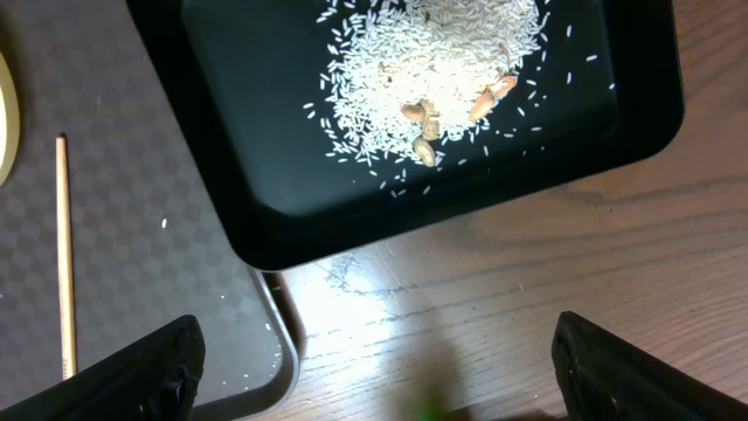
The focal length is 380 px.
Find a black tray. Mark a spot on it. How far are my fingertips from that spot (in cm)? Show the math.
Where the fingertips would meet: at (369, 348), depth: about 9.5 cm
Black tray: at (292, 222), depth: about 26.5 cm
Forward = object depth - fingertip depth = 26.5 - 9.5 = 17.0 cm
Right of the fingertips: about -5.4 cm
Down from the fingertips: about -2.5 cm
Straight-line distance = sqrt(forward^2 + right^2 + down^2) = sqrt(17.0^2 + (-5.4)^2 + (-2.5)^2) = 18.0 cm
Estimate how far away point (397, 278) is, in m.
0.278
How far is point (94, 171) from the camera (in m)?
0.256
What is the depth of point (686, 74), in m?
0.241
